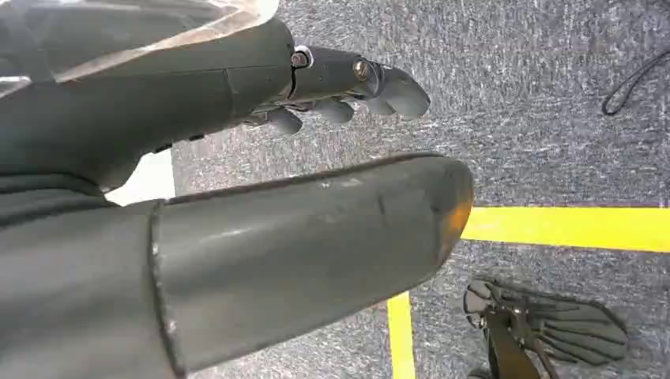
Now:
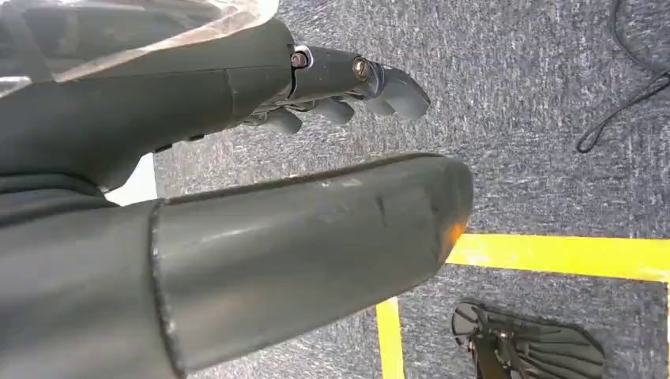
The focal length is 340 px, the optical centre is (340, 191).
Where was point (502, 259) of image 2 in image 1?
[518, 233]
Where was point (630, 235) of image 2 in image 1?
[660, 204]
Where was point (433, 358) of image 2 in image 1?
[443, 338]
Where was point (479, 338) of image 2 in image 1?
[492, 314]
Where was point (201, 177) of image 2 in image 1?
[215, 157]
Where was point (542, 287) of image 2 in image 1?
[560, 263]
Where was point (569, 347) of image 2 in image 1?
[588, 325]
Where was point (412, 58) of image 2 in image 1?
[427, 23]
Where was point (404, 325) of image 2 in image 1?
[414, 304]
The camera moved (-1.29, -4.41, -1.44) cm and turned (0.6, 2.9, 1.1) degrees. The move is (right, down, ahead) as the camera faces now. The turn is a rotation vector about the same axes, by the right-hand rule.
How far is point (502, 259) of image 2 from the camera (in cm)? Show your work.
Same point in image 1: (518, 233)
Lens distortion: small
Corrected for the turn = (518, 233) rotated by (-0.6, -2.9, -1.1) degrees = (498, 232)
Parallax in y = 232 − 259 = -27 px
Pixels from centre = 232 − 191 = 41 px
Depth = (focal length × move down − pixels from centre × move ahead) / parallax = (340 × (-4.41) − 41 × (-1.44)) / (-27) = (-1499.4 − (-59.04)) / (-27) = -1440.36 / (-27) = 53.3 cm
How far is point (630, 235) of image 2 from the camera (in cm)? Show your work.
Same point in image 1: (660, 204)
Lens distortion: small
Corrected for the turn = (660, 204) rotated by (-0.6, -2.9, -1.1) degrees = (629, 201)
Parallax in y = 201 − 235 = -34 px
Pixels from centre = 201 − 191 = 10 px
Depth = (focal length × move down − pixels from centre × move ahead) / parallax = (340 × (-4.41) − 10 × (-1.44)) / (-34) = (-1499.4 − (-14.4)) / (-34) = -1485 / (-34) = 43.7 cm
